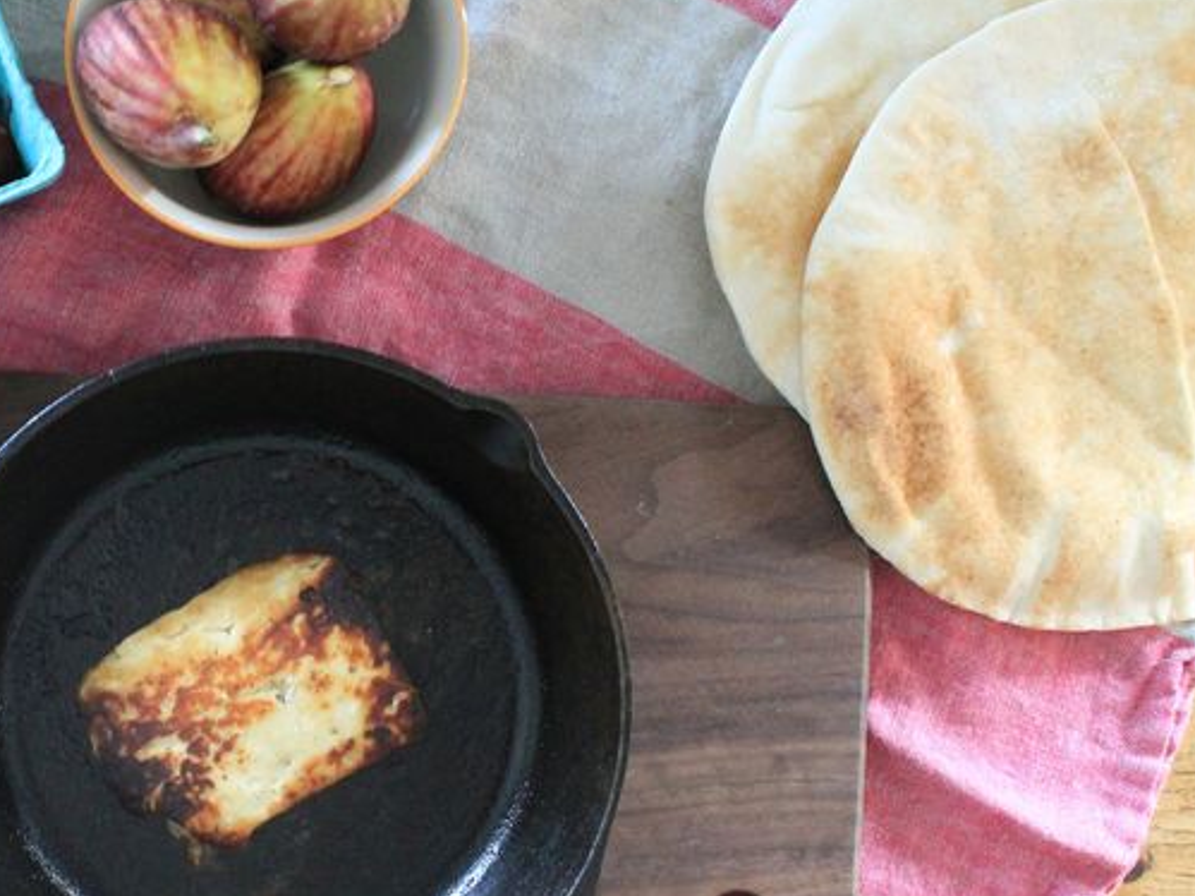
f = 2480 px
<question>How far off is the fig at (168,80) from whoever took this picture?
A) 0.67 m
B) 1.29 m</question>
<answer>A)</answer>
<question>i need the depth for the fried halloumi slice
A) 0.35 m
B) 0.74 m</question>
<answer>B)</answer>
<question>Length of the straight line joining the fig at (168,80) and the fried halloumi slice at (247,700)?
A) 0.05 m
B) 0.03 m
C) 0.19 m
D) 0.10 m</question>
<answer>C)</answer>
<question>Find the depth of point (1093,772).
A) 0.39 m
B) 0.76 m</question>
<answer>B)</answer>
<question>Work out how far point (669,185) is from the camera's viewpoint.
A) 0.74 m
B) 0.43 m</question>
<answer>A)</answer>
